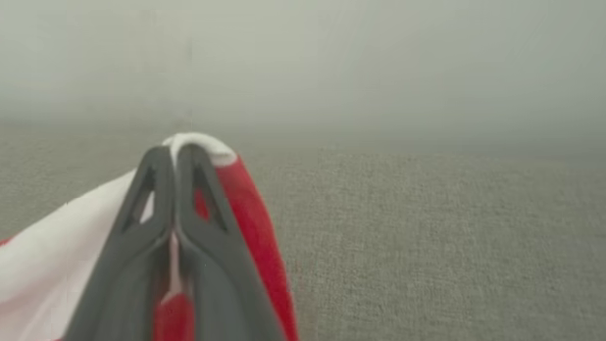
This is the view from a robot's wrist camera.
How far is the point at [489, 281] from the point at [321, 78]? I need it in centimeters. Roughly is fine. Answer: 23
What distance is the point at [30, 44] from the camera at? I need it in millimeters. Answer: 427
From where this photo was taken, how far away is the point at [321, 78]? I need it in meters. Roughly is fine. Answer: 0.41
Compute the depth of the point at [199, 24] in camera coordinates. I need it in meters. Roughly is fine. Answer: 0.39
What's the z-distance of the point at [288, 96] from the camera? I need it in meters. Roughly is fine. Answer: 0.43
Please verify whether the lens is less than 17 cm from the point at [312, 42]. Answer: nope
